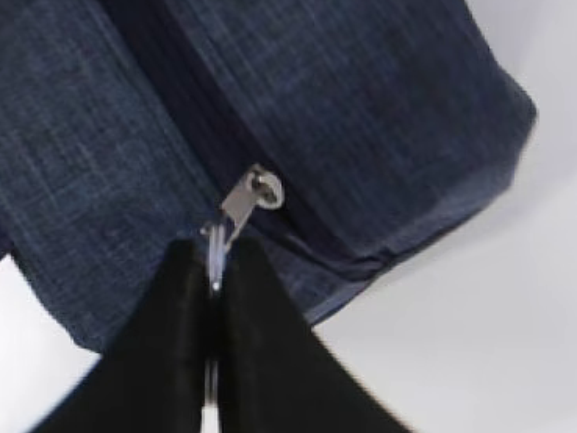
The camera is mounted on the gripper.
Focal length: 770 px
### How far off is pixel column 129, row 365 from whoever took this picture? A rough figure will do. Don't use digits.
eighty-three millimetres

### How far off is pixel column 569, row 17 from whoever took this picture? A rough figure will do. Don't use digits.
three hundred fifty-one millimetres

### How far off is pixel column 313, row 358 from whoever took this picture? A rough figure will do. Don't use digits.
eighty-seven millimetres

### How far off is pixel column 524, row 382 from whoever took this picture? A rough figure will do. Don't use digits.
three hundred sixty millimetres

